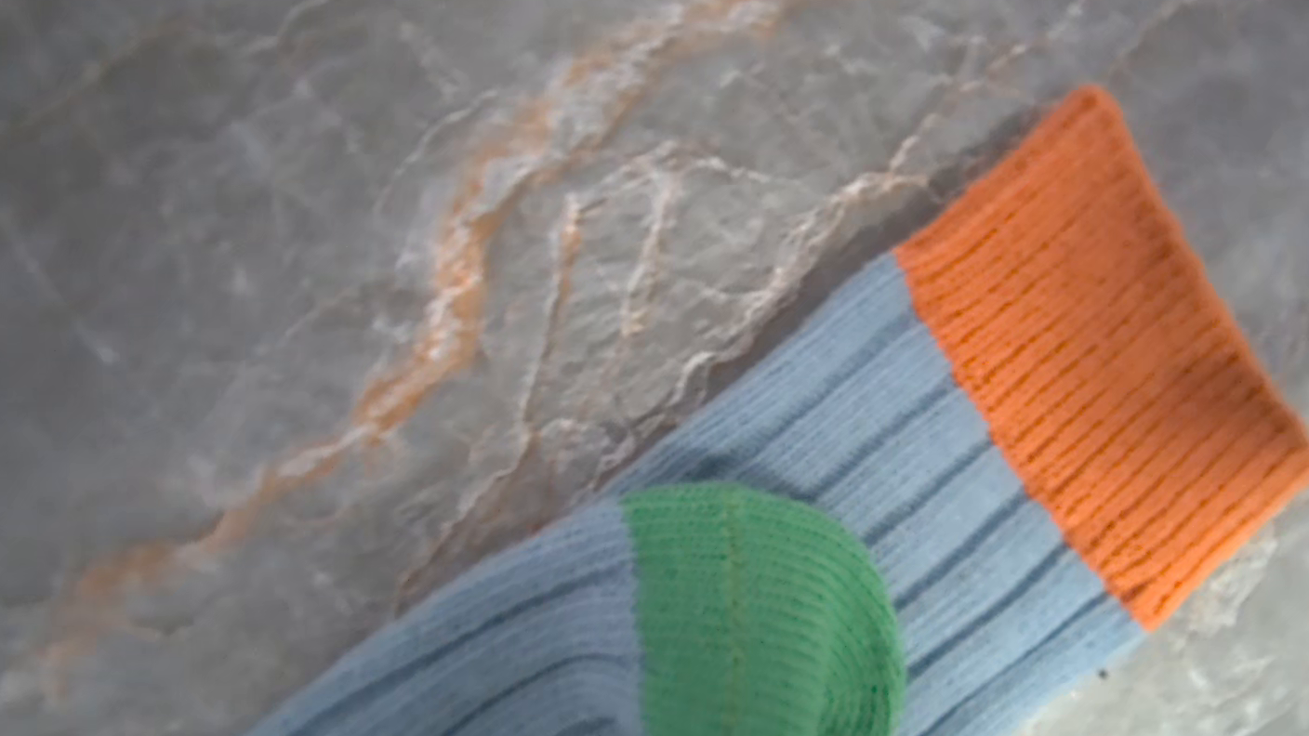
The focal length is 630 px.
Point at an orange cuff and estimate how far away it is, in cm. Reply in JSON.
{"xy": [1158, 448], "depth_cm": 10.2}
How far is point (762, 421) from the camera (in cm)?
9.6
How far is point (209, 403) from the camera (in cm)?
8.6
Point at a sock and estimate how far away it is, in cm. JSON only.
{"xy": [1028, 440], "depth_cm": 10.0}
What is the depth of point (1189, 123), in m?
0.101
